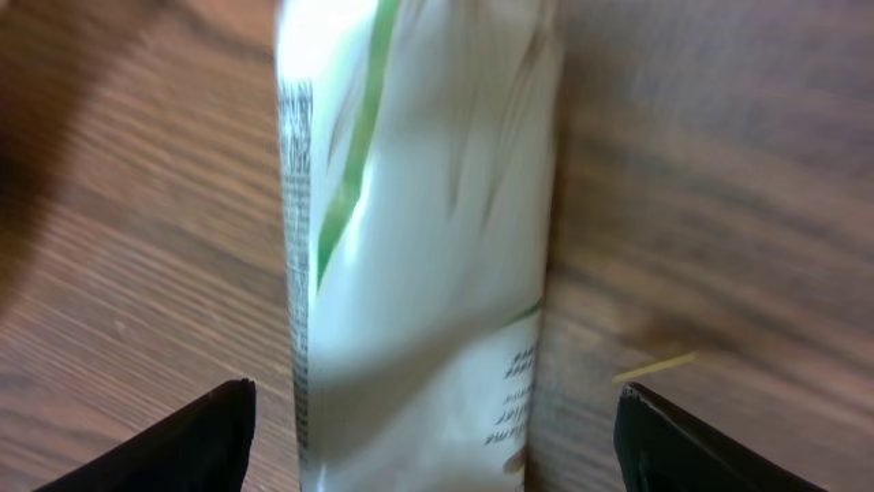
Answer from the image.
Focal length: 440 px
Operator: How far are the gripper fingertips from the white tube, in millimeters?
Robot: 66mm
